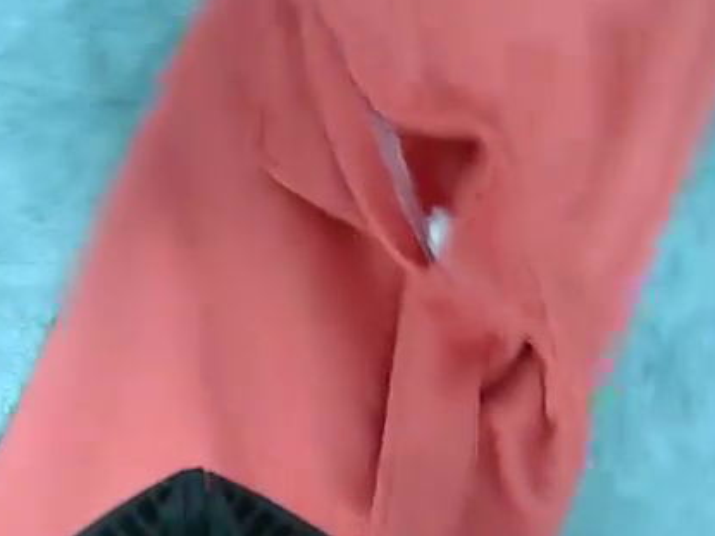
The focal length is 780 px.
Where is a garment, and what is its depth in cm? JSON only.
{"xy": [273, 324], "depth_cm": 20.2}
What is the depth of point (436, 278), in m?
0.193
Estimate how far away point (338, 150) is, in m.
0.191
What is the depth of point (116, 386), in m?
0.209
